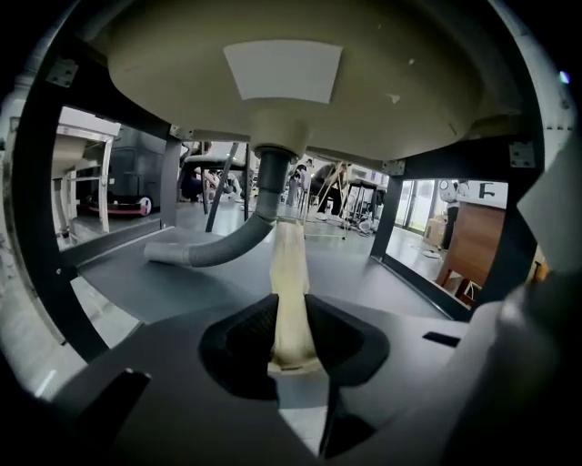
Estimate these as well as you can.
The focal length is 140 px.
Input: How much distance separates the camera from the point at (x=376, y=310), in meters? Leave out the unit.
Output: 0.152
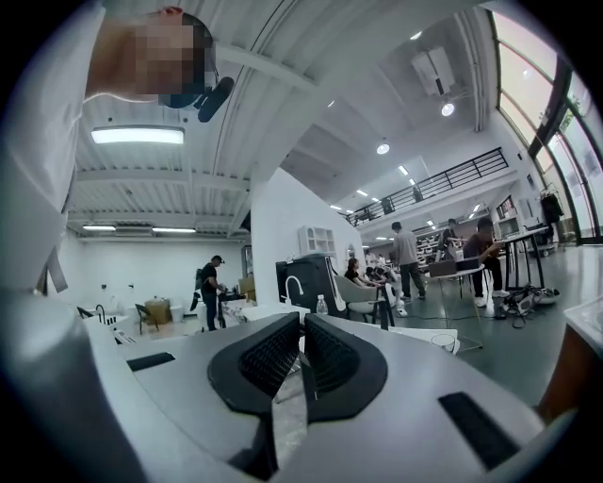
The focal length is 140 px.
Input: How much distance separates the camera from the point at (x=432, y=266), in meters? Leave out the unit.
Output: 0.803
